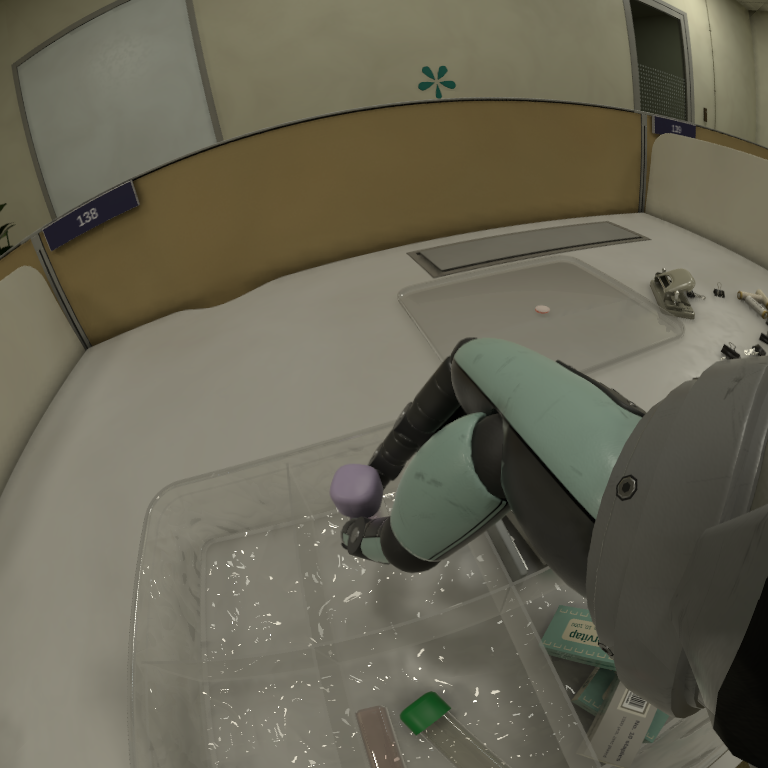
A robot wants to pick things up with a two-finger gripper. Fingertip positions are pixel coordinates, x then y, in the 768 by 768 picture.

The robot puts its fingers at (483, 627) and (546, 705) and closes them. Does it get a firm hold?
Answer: No

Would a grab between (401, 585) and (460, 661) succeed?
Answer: No

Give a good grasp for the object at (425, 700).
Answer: [[403, 688], [449, 737]]

